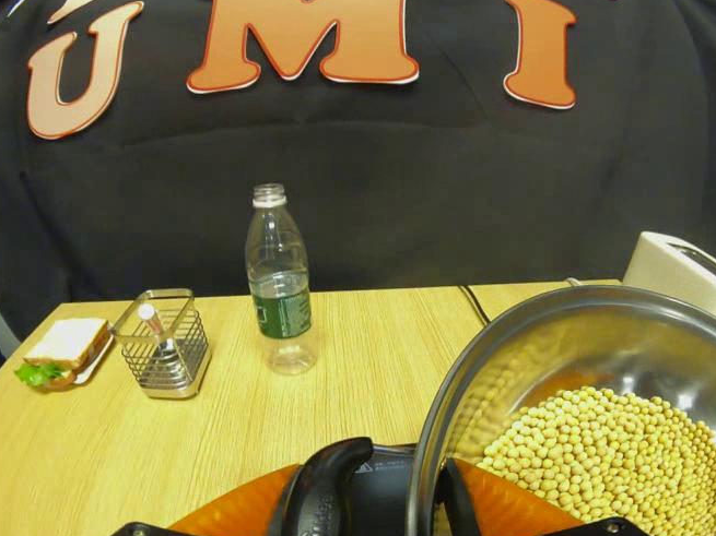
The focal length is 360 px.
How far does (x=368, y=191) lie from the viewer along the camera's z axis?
0.565m

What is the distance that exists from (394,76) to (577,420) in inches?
21.66

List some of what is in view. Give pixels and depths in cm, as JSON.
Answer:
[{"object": "dark cooktop", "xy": [382, 512], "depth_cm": 16.4}, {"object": "black side handle", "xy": [320, 523], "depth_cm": 7.9}, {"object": "wooden table", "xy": [107, 447], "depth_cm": 24.3}]

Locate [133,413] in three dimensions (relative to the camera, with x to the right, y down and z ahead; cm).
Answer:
(-24.9, 17.3, 29.4)

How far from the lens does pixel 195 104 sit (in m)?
0.475

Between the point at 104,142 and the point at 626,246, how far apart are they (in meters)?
1.118

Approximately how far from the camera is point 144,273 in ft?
2.016

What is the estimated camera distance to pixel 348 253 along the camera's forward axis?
24.25 inches

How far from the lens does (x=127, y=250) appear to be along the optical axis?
58.8 cm

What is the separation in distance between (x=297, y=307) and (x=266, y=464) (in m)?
0.176

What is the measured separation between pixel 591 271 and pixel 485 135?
428mm

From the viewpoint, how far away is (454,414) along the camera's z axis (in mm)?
126

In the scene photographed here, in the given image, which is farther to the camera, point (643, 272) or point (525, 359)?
point (643, 272)

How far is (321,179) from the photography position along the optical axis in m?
0.552

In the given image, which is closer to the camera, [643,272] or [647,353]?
[647,353]

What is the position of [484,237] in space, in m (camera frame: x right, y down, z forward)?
(0.233, -0.068, 0.615)

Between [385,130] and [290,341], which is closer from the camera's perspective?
[290,341]

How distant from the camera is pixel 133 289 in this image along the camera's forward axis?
0.630 m
